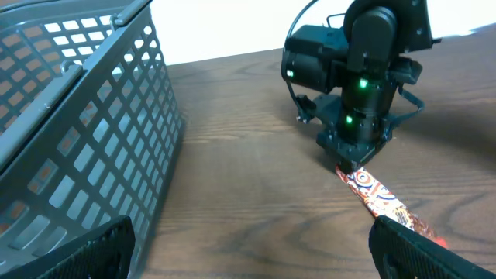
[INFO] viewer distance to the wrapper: 14.6 inches
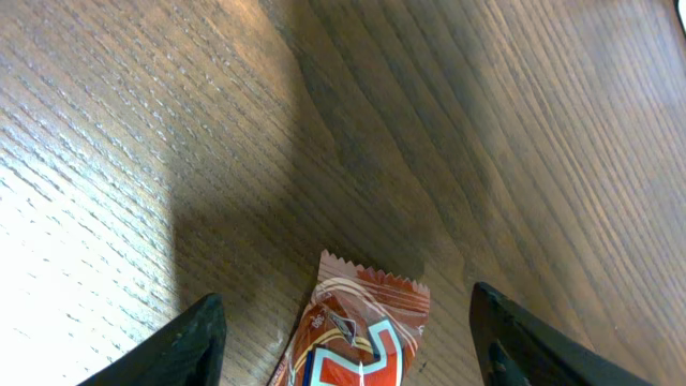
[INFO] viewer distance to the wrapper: 4.2 inches
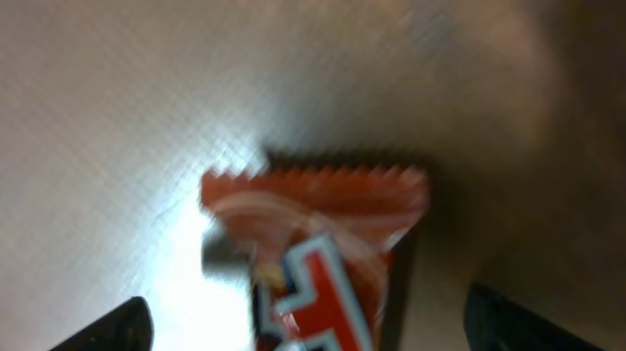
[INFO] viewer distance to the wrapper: 3.4 inches
